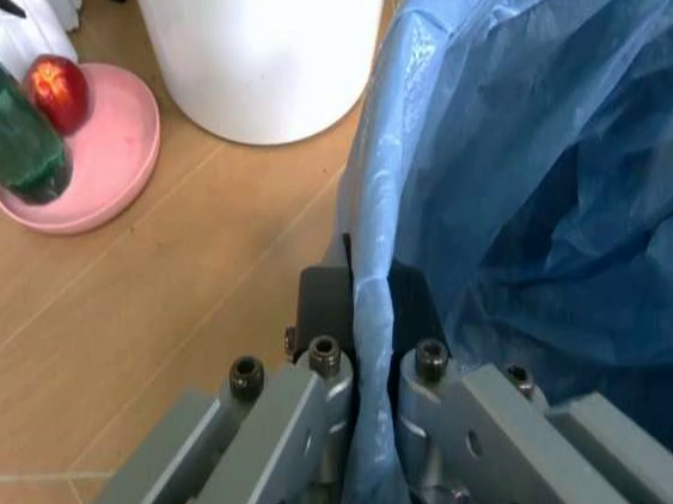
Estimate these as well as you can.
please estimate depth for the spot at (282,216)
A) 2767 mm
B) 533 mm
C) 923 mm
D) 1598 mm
B
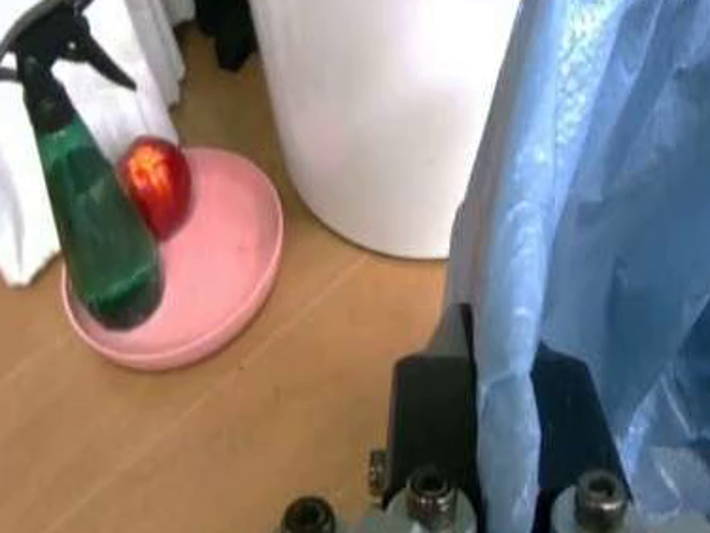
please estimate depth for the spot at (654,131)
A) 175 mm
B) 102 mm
A
